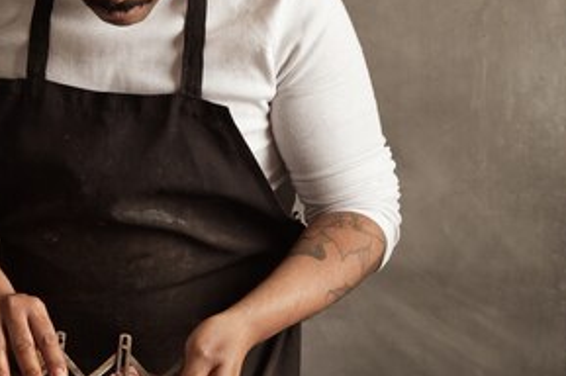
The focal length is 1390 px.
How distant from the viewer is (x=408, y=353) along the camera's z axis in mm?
2804

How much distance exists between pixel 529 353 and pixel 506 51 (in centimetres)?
61

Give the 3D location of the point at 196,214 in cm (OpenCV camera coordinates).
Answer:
(-13, 4, 205)

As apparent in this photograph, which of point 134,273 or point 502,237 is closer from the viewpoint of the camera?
point 134,273

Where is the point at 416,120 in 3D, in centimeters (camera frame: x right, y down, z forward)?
(27, -14, 279)

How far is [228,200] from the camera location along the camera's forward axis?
6.75 feet

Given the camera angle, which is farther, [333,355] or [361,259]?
[333,355]

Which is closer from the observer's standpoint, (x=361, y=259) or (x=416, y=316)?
(x=361, y=259)

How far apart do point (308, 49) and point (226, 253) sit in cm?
33

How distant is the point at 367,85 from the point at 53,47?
0.46 metres

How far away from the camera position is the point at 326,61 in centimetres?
201

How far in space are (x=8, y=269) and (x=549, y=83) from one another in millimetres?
1192

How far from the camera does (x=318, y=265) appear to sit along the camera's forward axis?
1941 mm

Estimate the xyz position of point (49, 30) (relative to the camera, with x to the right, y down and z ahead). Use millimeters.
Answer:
(-339, -230, 2026)

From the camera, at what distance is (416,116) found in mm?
2788

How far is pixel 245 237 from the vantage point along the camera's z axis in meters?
2.08

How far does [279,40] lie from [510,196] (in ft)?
3.11

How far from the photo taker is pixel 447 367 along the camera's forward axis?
2.80 meters

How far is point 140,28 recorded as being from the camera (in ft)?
6.58

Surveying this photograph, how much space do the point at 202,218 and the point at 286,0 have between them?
0.34 meters

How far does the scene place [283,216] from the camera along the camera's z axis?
2109 millimetres
